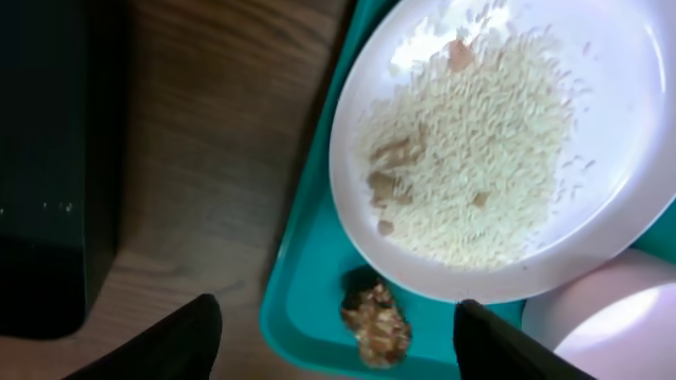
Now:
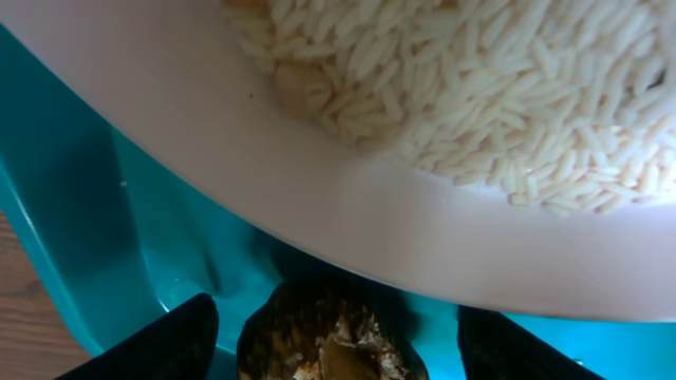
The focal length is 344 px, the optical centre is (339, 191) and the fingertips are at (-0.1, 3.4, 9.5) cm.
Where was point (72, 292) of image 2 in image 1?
[274, 295]
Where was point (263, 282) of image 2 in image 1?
[335, 306]
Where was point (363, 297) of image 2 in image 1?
[384, 284]
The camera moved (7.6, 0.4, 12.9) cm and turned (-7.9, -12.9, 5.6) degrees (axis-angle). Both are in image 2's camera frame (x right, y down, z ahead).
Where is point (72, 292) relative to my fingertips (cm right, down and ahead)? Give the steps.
Match in image 1: (274, 295)
Lens distortion: small
With the camera's turn undone = (274, 295) rotated by (7.9, 12.9, -5.6) degrees = (361, 246)
Shift in x = 361 - 72 = 289 px
Pixels from centre = 361 - 339 = 22 px
Depth = (focal length * move right - pixels from centre * move ahead) / shift = (344 * 7.6 - 22 * 12.9) / 289 = (2614.4 - 283.8) / 289 = 2330.6 / 289 = 8.1 cm
Right of the camera = (x - centre x) * depth / focal length = (72 - 339) * 8.1 / 344 = -6.3 cm
Down from the camera = (y - centre y) * depth / focal length = (292 - 191) * 8.1 / 344 = 2.4 cm
From the fingertips = (right, down, depth) - fingertips = (-6.3, 2.4, 8.1) - (-0.1, 3.4, 9.5) = (-6.2, -1.0, -1.4) cm
If I closed now, would that point be between the fingertips? no
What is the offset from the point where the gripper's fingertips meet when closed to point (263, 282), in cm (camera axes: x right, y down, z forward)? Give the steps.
Match in image 1: (335, 306)
Lens distortion: small
With the camera's turn undone = (335, 306) rotated by (7.9, 12.9, -5.6) degrees = (421, 254)
Shift in x = 421 - 263 = 158 px
Pixels from centre = 421 - 339 = 82 px
Depth = (focal length * move right - pixels from centre * move ahead) / shift = (344 * 7.6 - 82 * 12.9) / 158 = (2614.4 - 1057.8) / 158 = 1556.6 / 158 = 9.9 cm
Right of the camera = (x - centre x) * depth / focal length = (263 - 339) * 9.9 / 344 = -2.2 cm
Down from the camera = (y - centre y) * depth / focal length = (282 - 191) * 9.9 / 344 = 2.6 cm
From the fingertips = (right, down, depth) - fingertips = (-2.2, 2.6, 9.9) - (-0.1, 3.4, 9.5) = (-2.1, -0.8, 0.4) cm
If I closed now, would that point be between the fingertips? maybe
